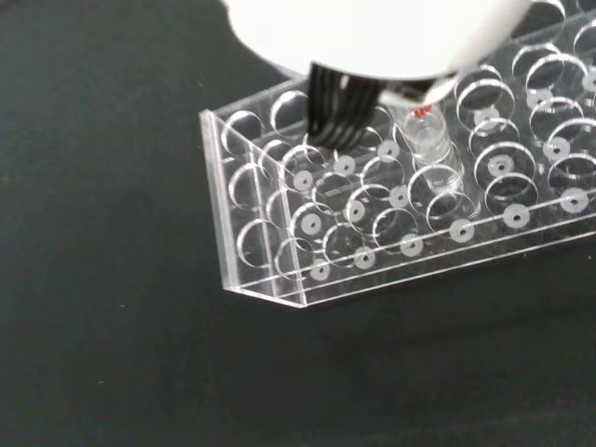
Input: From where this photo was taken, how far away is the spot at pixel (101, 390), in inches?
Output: approx. 12.9 in
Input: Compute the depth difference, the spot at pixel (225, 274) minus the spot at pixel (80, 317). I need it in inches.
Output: approx. -4.7 in
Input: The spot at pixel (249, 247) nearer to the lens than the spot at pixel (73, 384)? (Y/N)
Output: Y
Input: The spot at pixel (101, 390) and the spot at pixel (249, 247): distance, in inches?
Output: approx. 5.9 in
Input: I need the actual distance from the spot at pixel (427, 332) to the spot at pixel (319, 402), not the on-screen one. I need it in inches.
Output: approx. 2.5 in
